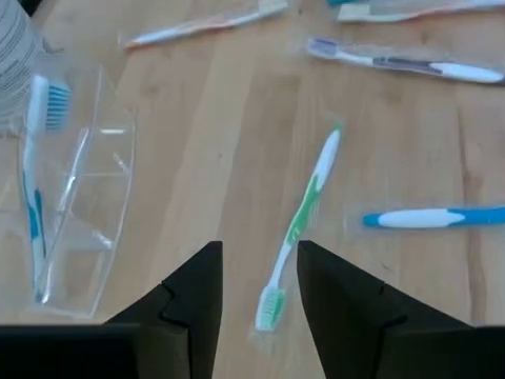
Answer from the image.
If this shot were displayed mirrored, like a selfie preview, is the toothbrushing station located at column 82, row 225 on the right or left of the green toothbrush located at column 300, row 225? right
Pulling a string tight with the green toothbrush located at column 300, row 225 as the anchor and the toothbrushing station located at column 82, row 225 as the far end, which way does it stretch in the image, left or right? left
